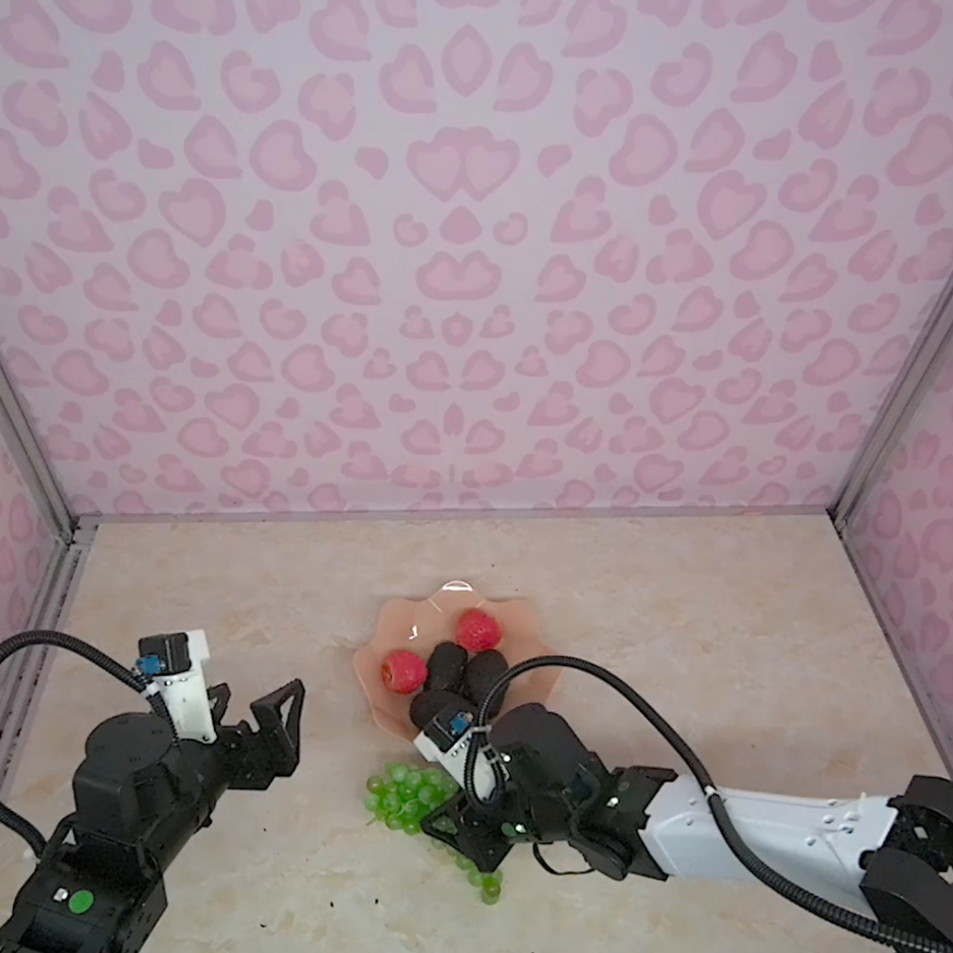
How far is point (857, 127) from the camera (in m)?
0.86
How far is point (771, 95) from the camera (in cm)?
83.4
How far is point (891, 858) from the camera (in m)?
0.47
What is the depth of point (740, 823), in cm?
56.0
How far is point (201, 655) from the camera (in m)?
0.66
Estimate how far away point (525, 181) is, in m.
0.90
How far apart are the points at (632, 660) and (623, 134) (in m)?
0.62
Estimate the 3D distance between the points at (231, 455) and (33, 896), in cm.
75.6
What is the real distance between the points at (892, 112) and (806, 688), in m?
0.65
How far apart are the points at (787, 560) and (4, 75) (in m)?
1.12
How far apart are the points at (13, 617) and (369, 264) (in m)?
0.69
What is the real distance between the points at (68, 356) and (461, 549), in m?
0.59
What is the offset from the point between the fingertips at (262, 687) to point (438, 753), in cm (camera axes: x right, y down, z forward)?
16.3, 6.6, 2.4
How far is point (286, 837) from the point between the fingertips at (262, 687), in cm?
25.2
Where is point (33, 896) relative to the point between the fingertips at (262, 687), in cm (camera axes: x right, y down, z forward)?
-11.1, 11.1, -21.6
